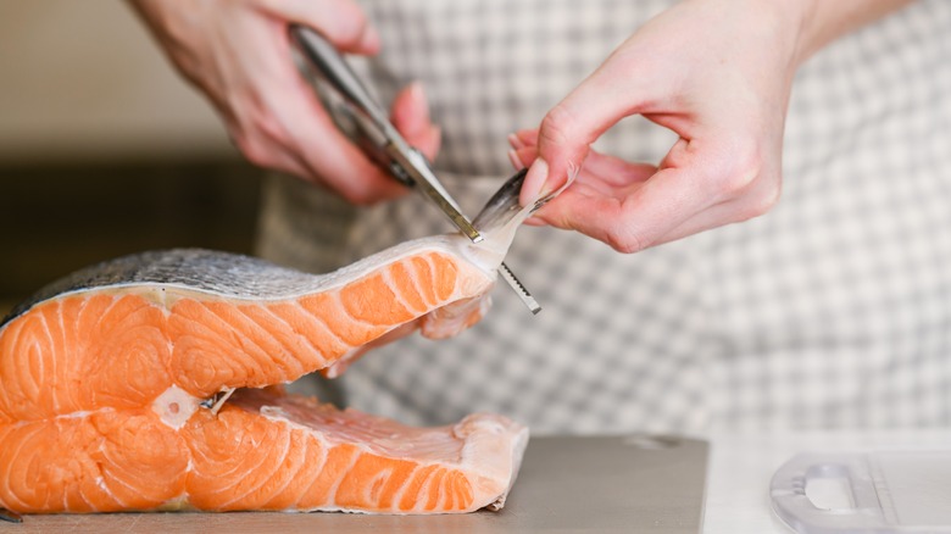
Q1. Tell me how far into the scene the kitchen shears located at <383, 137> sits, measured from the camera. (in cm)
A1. That's 78 cm.

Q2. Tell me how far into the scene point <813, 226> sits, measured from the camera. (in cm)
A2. That's 85 cm.

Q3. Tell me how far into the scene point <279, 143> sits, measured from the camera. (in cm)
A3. That's 86 cm.

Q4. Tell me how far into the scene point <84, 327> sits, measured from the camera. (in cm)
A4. That's 67 cm.

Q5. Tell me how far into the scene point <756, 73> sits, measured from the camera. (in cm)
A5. That's 66 cm.

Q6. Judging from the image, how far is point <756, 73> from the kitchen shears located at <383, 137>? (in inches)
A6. Approximately 7 in.

